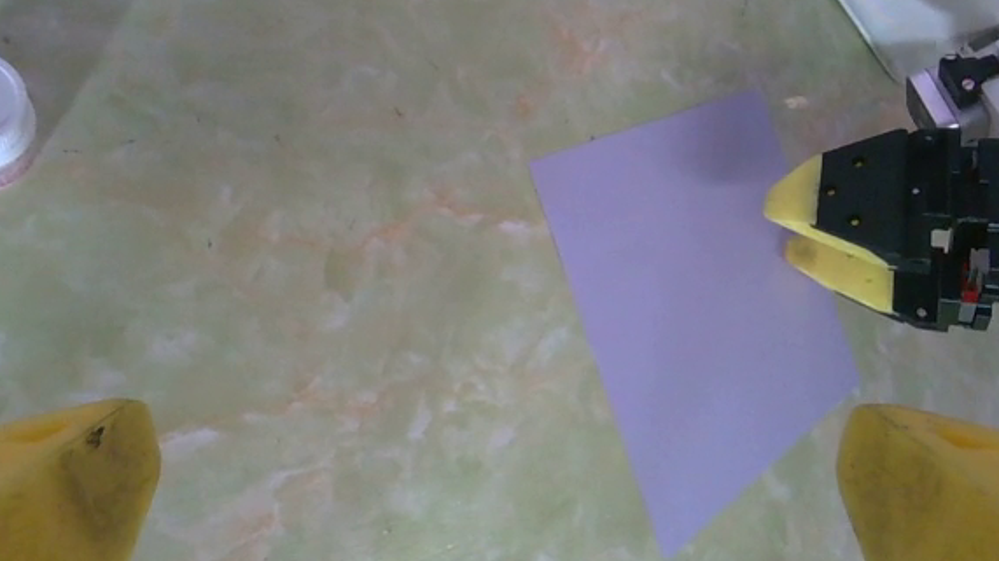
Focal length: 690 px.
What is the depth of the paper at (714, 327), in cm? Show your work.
Physical span ≈ 19.7 cm
Edge pixels: (645, 125), (763, 470)
Span in the image = √((763 − 645)² + (470 − 125)²) = 365 px
Depth = focal length × physical span ÷ span in the image = 690 × 19.7 ÷ 365 = 37.2 cm
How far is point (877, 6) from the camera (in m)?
0.499
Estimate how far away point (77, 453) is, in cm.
7.8
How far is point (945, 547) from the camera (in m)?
0.074
